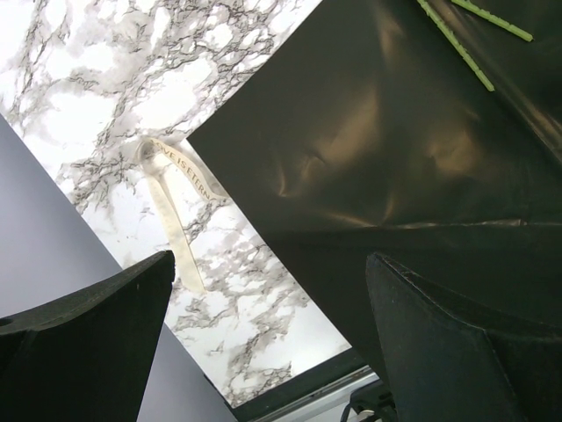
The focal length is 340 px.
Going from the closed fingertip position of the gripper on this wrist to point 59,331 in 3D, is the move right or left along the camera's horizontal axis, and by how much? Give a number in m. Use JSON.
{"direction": "left", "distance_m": 0.043}

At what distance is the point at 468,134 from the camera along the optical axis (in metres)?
0.310

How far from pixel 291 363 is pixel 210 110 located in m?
0.317

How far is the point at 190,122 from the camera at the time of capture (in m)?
0.385

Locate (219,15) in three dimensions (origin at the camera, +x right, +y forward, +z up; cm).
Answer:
(-6.5, 35.0, 20.5)

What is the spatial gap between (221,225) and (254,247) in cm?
4.6

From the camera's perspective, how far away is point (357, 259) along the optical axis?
34.3cm

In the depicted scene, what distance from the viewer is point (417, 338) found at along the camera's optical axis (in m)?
0.094

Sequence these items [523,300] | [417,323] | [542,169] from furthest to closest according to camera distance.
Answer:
1. [523,300]
2. [542,169]
3. [417,323]

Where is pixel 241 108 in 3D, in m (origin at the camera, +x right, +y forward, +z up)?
(-0.042, 0.350, 0.109)

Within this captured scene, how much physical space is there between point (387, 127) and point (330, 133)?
0.175ft

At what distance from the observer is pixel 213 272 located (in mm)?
424

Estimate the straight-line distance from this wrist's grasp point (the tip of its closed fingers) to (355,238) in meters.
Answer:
0.206

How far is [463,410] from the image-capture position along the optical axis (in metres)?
0.073

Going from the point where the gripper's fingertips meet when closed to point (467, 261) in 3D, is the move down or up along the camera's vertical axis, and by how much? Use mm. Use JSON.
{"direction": "down", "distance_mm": 26}

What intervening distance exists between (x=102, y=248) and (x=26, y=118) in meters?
0.192

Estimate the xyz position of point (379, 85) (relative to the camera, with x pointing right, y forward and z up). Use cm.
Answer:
(8.9, 31.6, 12.0)

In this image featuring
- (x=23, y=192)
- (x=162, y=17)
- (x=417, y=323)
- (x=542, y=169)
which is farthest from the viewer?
(x=23, y=192)

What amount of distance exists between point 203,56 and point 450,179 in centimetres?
28.1

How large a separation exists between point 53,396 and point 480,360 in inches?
3.45

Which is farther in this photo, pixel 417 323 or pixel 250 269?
pixel 250 269

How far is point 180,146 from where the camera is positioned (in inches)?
15.52

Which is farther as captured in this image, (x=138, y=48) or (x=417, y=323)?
(x=138, y=48)

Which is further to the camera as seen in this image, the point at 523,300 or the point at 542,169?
the point at 523,300

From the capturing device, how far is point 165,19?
0.365 metres

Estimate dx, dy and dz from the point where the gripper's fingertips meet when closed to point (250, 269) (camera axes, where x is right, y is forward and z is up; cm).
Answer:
(-3.2, 26.1, -4.6)

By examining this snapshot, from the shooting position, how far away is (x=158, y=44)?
37.3 cm
